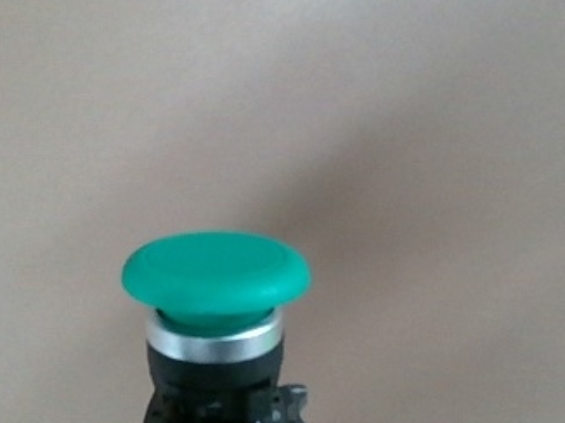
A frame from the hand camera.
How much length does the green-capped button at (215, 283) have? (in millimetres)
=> 39 mm.
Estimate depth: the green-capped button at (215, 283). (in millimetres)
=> 136 mm.
